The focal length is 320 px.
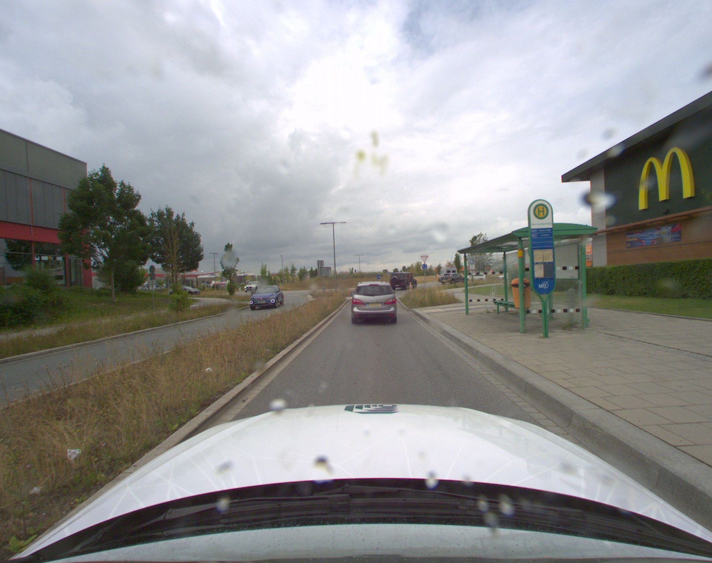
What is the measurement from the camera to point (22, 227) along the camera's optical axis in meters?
23.5

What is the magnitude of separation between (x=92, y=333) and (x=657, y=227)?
2910 centimetres

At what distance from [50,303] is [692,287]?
28.1 metres

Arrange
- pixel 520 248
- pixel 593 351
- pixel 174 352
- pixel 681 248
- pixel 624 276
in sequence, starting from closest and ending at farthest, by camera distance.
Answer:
pixel 593 351
pixel 174 352
pixel 520 248
pixel 624 276
pixel 681 248

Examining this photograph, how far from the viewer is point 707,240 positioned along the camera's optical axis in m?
16.2

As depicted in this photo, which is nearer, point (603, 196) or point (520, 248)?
point (520, 248)

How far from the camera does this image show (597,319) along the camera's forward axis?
8.57 meters

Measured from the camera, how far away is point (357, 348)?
7619 mm

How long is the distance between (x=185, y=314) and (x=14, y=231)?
54.6 feet

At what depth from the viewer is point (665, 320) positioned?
25.0 ft

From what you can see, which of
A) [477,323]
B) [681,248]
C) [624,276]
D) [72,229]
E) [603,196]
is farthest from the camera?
[603,196]

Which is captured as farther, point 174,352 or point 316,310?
point 316,310

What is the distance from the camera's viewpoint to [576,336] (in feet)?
21.6

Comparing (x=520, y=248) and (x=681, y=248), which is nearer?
(x=520, y=248)

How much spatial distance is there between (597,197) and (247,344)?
1112 inches

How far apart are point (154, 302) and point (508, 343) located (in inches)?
1044

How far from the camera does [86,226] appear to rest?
74.7 feet

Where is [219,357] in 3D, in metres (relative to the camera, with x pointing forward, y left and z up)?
(6.11, 2.52, -1.40)

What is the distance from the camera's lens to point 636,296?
13420 millimetres

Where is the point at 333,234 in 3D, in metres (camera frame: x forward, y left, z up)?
(31.61, 2.13, 4.53)

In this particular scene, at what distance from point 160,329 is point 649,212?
2817 centimetres

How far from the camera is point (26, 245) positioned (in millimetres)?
29091

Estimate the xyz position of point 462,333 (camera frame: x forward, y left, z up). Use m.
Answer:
(8.09, -2.70, -1.30)
